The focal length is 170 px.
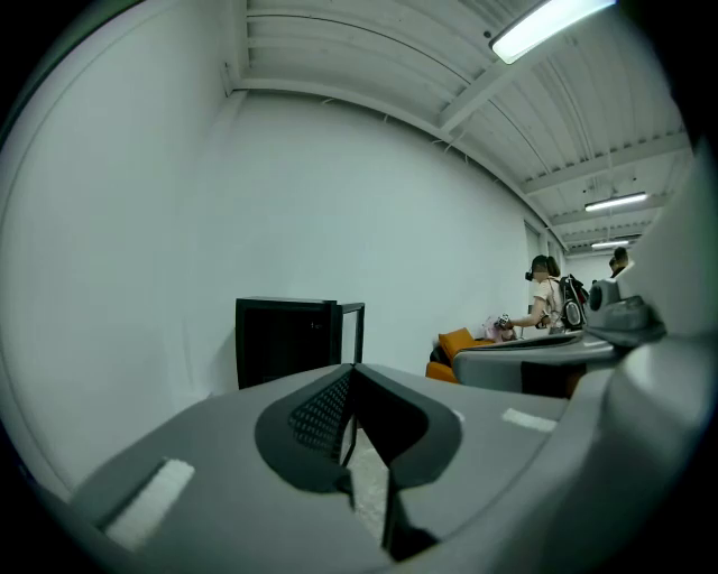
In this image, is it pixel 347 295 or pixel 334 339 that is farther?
pixel 347 295

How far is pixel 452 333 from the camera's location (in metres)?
1.307

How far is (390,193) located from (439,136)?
99.5cm

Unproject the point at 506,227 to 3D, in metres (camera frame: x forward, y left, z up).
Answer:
(1.761, -1.975, 0.771)

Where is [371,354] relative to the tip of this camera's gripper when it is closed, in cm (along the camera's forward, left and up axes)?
(103.1, -9.0, -44.2)

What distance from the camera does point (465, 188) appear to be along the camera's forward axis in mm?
1523

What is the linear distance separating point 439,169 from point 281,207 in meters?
1.535

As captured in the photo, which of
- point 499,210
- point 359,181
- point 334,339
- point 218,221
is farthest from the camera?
point 499,210

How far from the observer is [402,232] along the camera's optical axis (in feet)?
4.093

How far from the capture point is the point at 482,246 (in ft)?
5.111

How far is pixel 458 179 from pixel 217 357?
2.594 m

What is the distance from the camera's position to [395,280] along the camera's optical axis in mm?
1213

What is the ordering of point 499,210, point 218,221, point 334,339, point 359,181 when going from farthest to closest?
point 499,210
point 359,181
point 218,221
point 334,339

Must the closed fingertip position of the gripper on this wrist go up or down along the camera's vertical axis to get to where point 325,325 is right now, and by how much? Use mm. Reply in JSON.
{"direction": "down", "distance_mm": 111}

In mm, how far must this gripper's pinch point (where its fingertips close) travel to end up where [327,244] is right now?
1029

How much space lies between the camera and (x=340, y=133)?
1.112 metres

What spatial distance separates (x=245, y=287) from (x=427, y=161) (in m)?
1.889

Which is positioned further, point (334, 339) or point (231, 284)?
point (231, 284)

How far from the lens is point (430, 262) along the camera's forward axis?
1.319 metres

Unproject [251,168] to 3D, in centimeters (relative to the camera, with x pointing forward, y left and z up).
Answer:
(90.3, 71.8, 78.9)

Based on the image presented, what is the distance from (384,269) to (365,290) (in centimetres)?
20.9

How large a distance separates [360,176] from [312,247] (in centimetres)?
67.2

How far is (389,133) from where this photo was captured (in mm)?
1259

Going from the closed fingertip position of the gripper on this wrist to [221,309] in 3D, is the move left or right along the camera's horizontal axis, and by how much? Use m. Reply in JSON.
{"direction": "left", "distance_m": 0.816}

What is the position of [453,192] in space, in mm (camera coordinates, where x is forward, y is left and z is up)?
(1459, -972, 942)

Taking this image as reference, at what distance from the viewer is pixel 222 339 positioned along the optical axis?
0.834 m
